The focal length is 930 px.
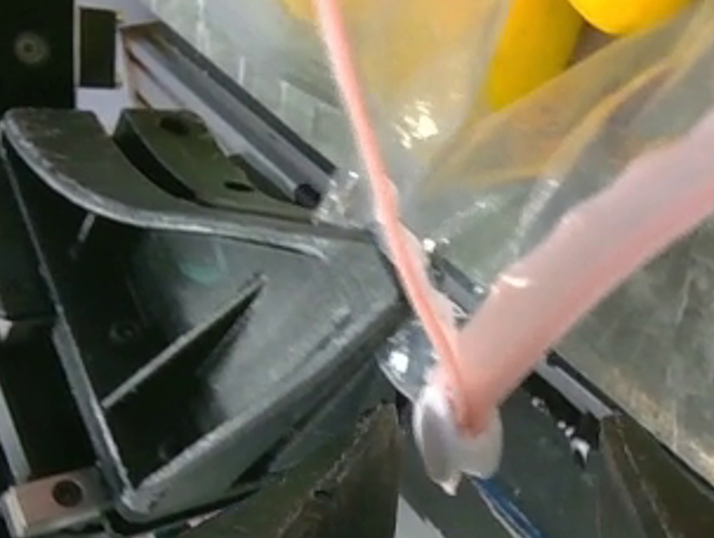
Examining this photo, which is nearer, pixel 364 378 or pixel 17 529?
pixel 364 378

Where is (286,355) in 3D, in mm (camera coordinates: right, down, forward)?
(-13, 16, 178)

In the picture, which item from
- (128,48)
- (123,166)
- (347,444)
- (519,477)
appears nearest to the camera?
(347,444)

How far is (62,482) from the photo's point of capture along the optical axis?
0.682 ft

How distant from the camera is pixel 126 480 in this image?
0.198 meters

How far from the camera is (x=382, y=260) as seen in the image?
0.519 ft

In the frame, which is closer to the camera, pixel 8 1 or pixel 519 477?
pixel 8 1

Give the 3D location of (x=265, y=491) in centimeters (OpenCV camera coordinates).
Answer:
(-1.0, 2.6, 11.0)

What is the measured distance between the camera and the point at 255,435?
0.605 feet

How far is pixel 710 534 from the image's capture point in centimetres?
8.6

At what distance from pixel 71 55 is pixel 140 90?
0.438 metres

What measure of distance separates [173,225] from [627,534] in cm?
12.6

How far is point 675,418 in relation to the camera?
10.53 inches

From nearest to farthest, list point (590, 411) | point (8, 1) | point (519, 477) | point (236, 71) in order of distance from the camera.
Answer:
point (8, 1) → point (590, 411) → point (519, 477) → point (236, 71)

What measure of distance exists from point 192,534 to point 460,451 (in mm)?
59

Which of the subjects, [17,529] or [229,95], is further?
[229,95]

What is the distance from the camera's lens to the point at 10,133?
8.89 inches

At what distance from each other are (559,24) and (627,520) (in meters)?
0.159

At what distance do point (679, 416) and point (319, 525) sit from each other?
0.196 meters

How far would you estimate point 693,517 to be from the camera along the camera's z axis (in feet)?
0.298

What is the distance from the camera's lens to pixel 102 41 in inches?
10.83

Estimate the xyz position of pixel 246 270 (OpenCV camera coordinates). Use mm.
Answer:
(-21, 0, 185)

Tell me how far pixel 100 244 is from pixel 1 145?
3.6 centimetres
